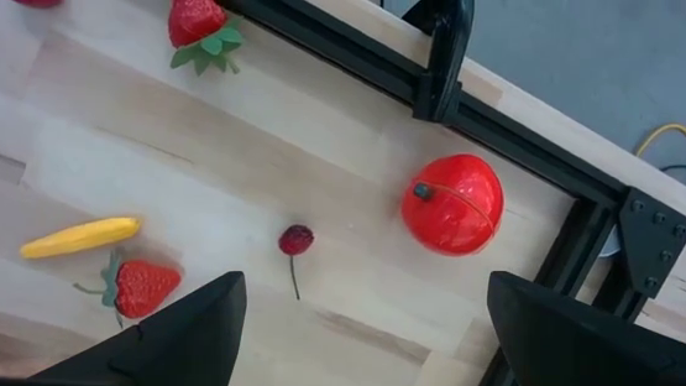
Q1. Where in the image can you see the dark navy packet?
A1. not in this picture

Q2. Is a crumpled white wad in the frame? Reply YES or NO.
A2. NO

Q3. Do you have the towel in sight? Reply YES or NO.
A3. NO

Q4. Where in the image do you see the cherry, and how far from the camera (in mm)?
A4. (297, 240), 239 millimeters

